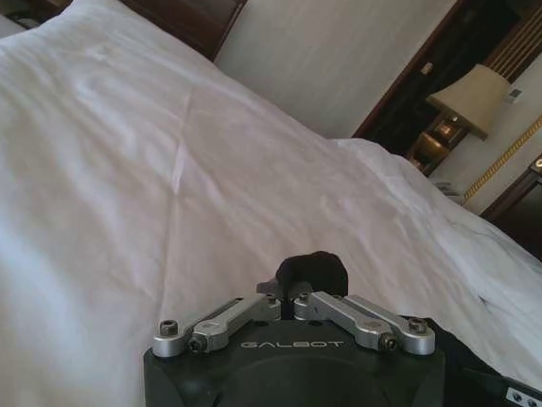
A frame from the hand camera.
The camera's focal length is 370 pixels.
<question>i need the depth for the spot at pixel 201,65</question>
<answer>About 110.3 centimeters</answer>
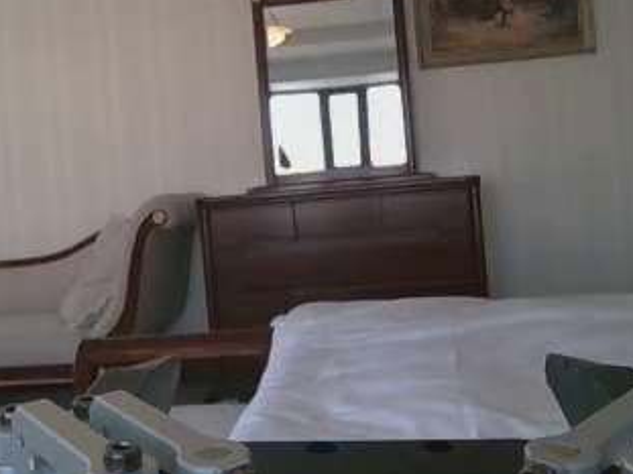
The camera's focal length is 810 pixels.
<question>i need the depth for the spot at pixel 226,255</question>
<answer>About 332.1 centimeters</answer>
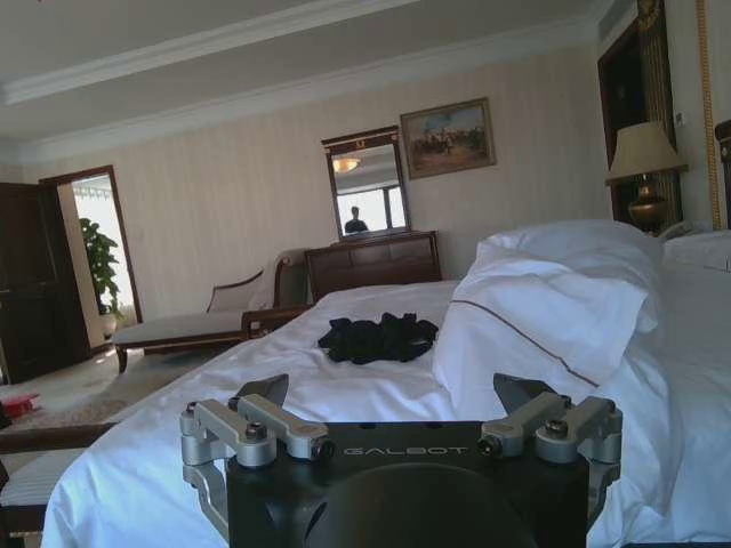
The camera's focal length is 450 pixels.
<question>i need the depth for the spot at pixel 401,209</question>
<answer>About 424.9 centimeters</answer>
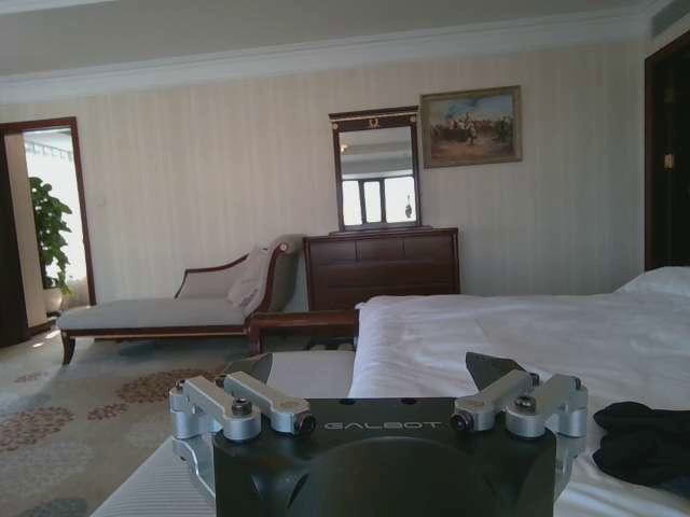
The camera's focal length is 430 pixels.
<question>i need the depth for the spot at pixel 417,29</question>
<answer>About 340.8 centimeters</answer>
